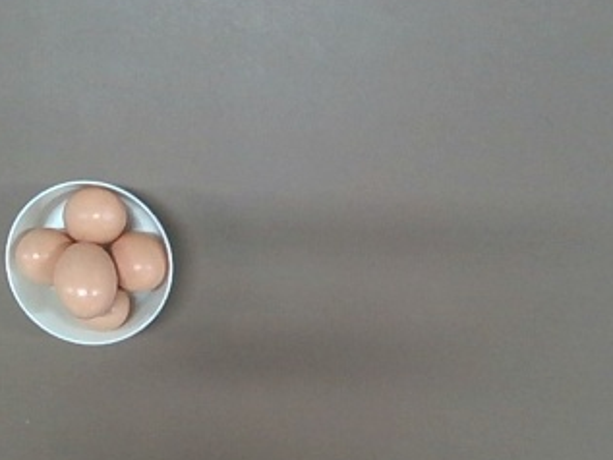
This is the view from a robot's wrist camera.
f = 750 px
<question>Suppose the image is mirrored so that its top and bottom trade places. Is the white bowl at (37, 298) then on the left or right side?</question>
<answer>Left.</answer>
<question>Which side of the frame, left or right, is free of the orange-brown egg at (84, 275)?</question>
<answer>Right.</answer>
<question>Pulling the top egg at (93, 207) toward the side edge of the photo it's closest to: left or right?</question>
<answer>Left.</answer>
